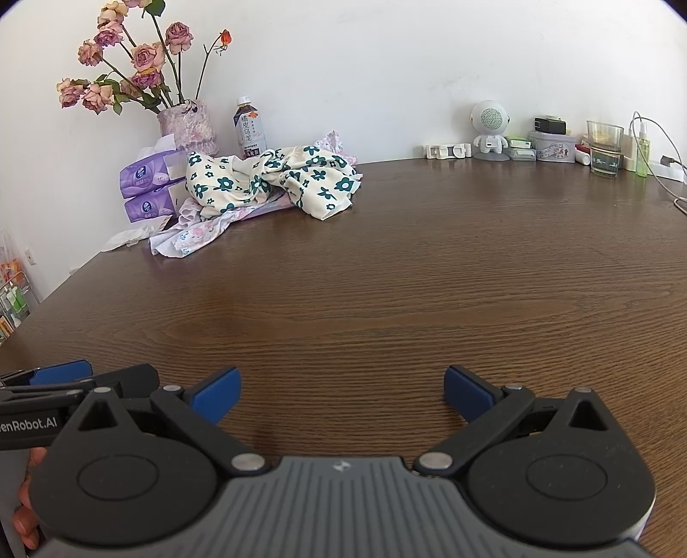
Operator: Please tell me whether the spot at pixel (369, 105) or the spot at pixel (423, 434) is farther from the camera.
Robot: The spot at pixel (369, 105).
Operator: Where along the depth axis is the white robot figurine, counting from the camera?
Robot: 22.2 in.
